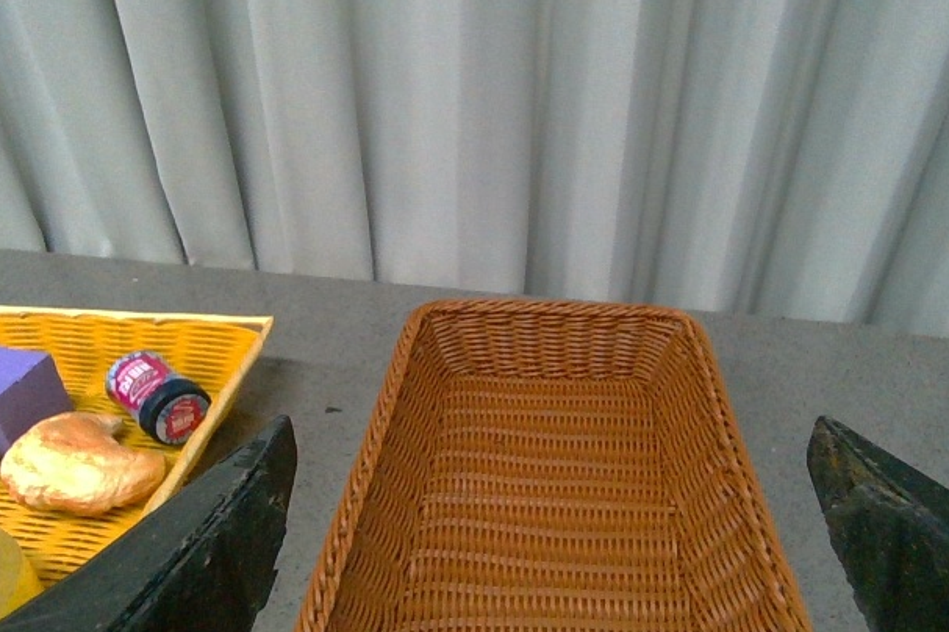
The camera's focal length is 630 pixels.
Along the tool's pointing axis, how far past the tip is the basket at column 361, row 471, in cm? Roughly 19.4 cm.
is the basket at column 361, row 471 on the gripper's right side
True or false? False.
